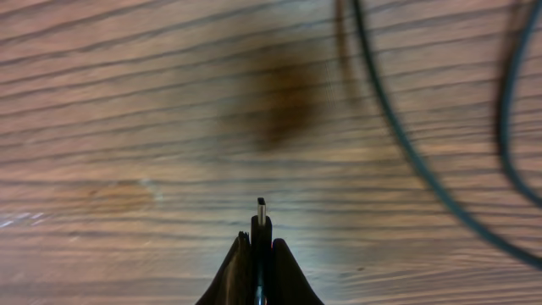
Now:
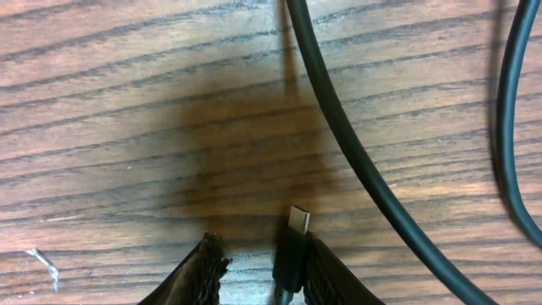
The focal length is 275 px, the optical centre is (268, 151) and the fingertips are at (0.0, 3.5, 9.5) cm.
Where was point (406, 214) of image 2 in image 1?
[422, 166]
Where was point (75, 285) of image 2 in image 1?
[173, 205]
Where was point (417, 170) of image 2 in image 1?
[434, 132]
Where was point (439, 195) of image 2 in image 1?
[448, 151]
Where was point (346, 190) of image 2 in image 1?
[380, 145]
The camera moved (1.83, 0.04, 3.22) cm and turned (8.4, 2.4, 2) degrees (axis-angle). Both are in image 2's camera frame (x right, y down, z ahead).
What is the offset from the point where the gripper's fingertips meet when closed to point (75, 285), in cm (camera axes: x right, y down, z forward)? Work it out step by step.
Match in image 1: (173, 205)
Lens distortion: small
Corrected for the turn = (173, 205) rotated by (-8.4, -2.4, -2) degrees = (158, 253)
Shift in x = 158 - 75 = 83 px
Pixels from centre = 158 - 268 = -110 px
Depth = (focal length · move right - pixels from centre · move ahead) / shift = (275 · 1.83 - (-110) · 3.22) / 83 = (503.25 - (-354.2)) / 83 = 857.45 / 83 = 10.3 cm
Right of the camera = (x - centre x) · depth / focal length = (75 - 268) · 10.3 / 275 = -7.2 cm
Down from the camera = (y - centre y) · depth / focal length = (285 - 151) · 10.3 / 275 = 5.0 cm
Offset = (right, down, depth) - fingertips = (-7.2, 5.0, 10.3) - (0.0, 3.5, 9.5) = (-7.2, 1.5, 0.8) cm
If I closed now, would that point be between the fingertips? no
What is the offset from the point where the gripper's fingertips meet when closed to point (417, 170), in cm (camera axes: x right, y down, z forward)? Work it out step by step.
Match in image 1: (434, 132)
Lens distortion: small
Corrected for the turn = (434, 132) rotated by (-8.4, -2.4, -2) degrees = (418, 167)
Shift in y = 167 - 170 = -3 px, too small to triangulate
Estimated depth ≈ 9.4 cm
Right of the camera = (x - centre x) · depth / focal length = (417 - 268) · 9.4 / 275 = 5.1 cm
Down from the camera = (y - centre y) · depth / focal length = (170 - 151) · 9.4 / 275 = 0.6 cm
Offset = (right, down, depth) - fingertips = (5.1, 0.6, 9.4) - (0.0, 3.5, 9.5) = (5.1, -2.9, -0.1) cm
If I closed now, would that point be between the fingertips? no
